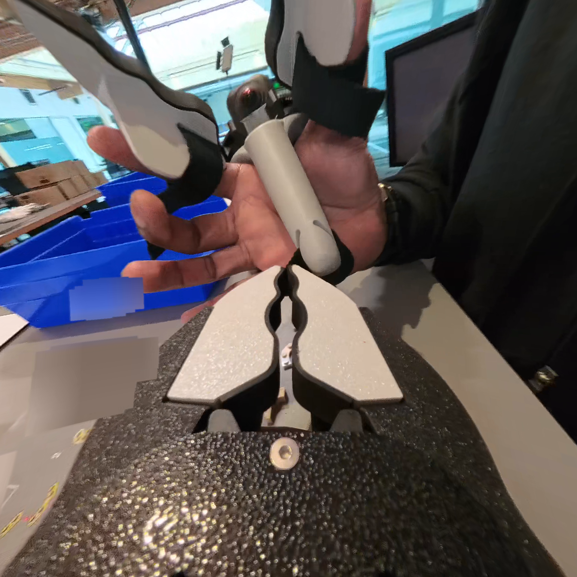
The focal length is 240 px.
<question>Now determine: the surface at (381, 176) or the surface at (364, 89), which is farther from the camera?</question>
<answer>surface at (381, 176)</answer>
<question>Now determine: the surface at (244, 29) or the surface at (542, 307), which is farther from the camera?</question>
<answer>surface at (244, 29)</answer>
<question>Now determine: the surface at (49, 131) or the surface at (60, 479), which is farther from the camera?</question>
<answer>surface at (49, 131)</answer>
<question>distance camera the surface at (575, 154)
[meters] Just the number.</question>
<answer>0.135</answer>
